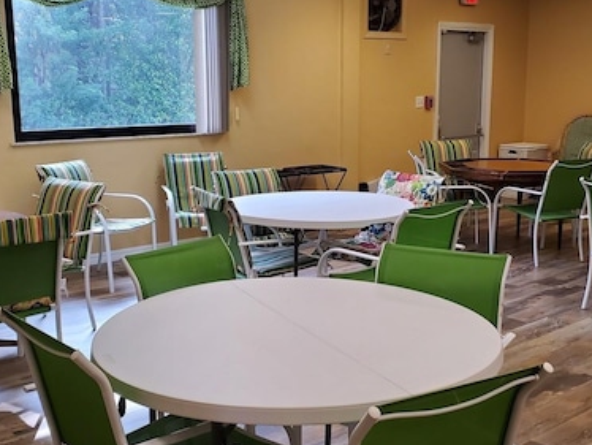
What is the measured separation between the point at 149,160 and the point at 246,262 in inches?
102

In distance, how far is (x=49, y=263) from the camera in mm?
3320

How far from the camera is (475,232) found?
6577 mm

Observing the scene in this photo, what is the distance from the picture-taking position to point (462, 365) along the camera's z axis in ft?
5.67

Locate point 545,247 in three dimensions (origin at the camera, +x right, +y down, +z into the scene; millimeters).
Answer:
(2139, 218, 6380)

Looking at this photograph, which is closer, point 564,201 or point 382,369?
point 382,369

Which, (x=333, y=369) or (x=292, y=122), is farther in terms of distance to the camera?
(x=292, y=122)

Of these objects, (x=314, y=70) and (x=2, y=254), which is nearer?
(x=2, y=254)

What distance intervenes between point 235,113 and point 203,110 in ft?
0.90

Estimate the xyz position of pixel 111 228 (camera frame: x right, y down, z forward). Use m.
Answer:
(-1.23, 0.04, 5.04)

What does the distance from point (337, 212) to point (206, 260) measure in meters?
1.29

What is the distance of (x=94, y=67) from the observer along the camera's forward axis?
18.8ft

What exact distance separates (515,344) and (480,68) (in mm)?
5238

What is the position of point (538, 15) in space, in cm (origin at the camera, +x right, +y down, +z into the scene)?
(293, -250, 899)

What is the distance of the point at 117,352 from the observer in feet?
6.03

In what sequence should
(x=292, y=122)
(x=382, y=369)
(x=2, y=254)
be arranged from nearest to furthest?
(x=382, y=369) → (x=2, y=254) → (x=292, y=122)

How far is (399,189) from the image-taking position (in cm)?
462

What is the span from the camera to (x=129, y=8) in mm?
5871

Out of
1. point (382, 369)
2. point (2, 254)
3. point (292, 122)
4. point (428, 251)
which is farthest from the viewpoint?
point (292, 122)

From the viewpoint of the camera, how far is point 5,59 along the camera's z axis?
5.08 metres

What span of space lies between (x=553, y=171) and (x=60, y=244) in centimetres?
367

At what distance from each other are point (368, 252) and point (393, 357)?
229cm

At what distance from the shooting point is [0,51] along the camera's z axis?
16.6 ft
